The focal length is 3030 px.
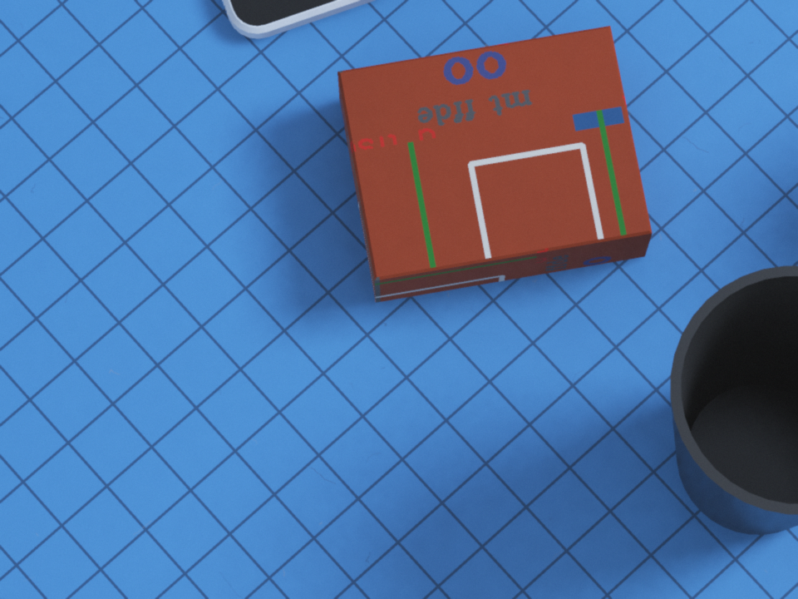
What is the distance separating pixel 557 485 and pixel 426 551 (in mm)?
45

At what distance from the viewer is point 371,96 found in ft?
3.051

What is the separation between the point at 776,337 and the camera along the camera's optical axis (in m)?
0.893

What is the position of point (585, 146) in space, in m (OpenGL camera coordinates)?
(0.057, 0.047, -0.926)

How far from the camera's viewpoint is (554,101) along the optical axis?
0.929 metres

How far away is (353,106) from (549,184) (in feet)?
0.212

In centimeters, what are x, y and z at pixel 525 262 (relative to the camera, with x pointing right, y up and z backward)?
(3.9, 1.1, -92.8)

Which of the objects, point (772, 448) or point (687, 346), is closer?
point (687, 346)

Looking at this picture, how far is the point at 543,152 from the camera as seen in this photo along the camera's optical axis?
92.6 cm

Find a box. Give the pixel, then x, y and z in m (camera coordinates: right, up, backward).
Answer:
(494,164), at (0.029, 0.041, -0.925)

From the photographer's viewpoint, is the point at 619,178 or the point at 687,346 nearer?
the point at 687,346

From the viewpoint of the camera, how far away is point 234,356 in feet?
3.090

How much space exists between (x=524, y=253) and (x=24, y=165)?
16.3 centimetres

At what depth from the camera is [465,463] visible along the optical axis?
0.934 meters

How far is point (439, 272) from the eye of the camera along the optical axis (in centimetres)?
92.1

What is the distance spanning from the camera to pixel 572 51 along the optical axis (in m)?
0.933

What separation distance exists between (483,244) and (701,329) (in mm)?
96
